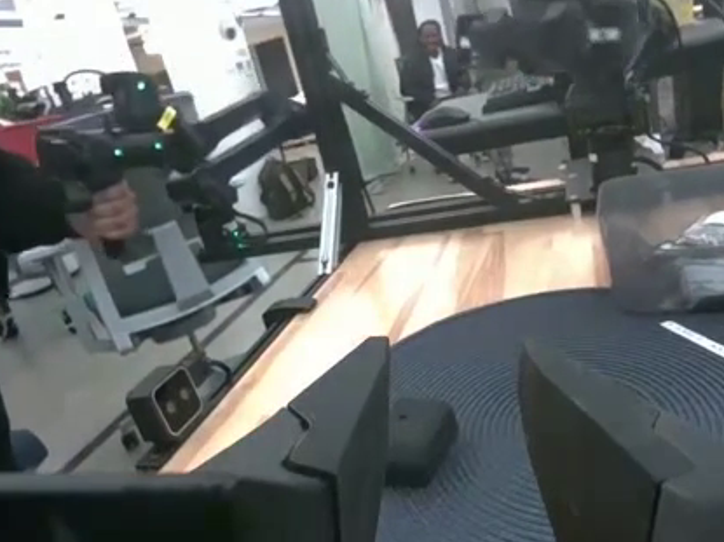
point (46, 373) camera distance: 305.6 centimeters
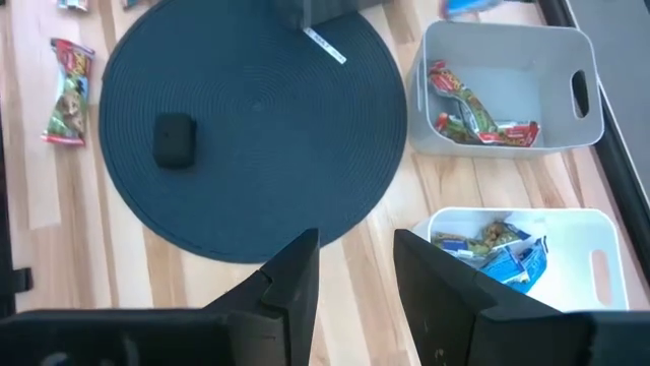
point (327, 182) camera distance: 40.0 centimeters
